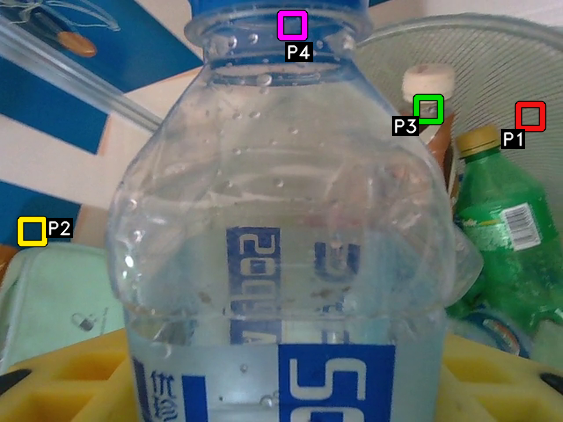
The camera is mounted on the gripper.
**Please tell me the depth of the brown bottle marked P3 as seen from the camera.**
roughly 229mm

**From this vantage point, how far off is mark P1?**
roughly 223mm

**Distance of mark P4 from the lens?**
roughly 71mm

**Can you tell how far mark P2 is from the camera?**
roughly 624mm

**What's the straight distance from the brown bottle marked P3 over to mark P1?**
roughly 64mm

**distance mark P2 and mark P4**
roughly 719mm

